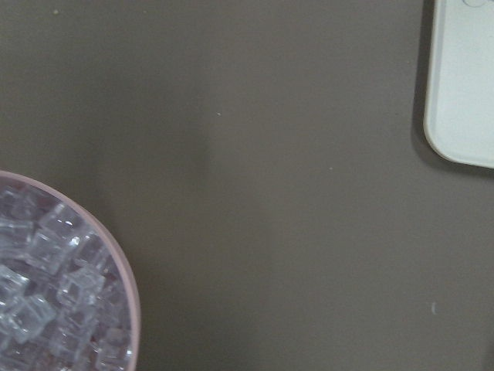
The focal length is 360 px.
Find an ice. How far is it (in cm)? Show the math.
Pixel: (81, 285)
Edge pixels: (70, 306), (90, 266)
Size in the image = √((90 - 70)² + (306 - 266)²) = 45 px
Actual size ≈ 3.2 cm
Distance from the camera = focal length × actual size / size in the image = 360 × 3.2 / 45 = 25.6 cm
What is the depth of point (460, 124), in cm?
33.2
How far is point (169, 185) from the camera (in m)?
0.328
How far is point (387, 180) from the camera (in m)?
0.330
